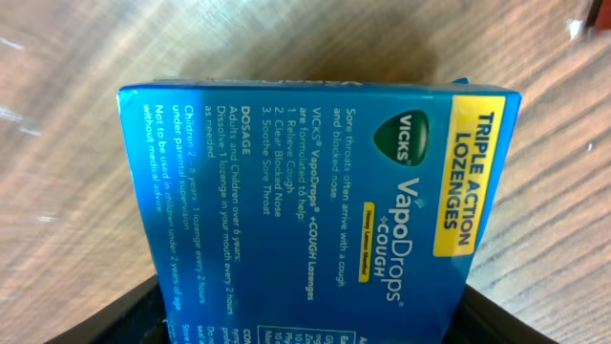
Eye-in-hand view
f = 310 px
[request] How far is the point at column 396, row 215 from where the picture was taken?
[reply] 6.6 cm.
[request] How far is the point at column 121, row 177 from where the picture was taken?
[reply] 10.2 cm.
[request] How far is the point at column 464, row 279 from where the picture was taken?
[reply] 7.0 cm.
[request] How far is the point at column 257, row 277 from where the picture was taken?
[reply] 7.1 cm.
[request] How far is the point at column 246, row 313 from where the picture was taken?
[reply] 7.4 cm.
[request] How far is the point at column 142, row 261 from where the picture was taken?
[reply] 11.5 cm.
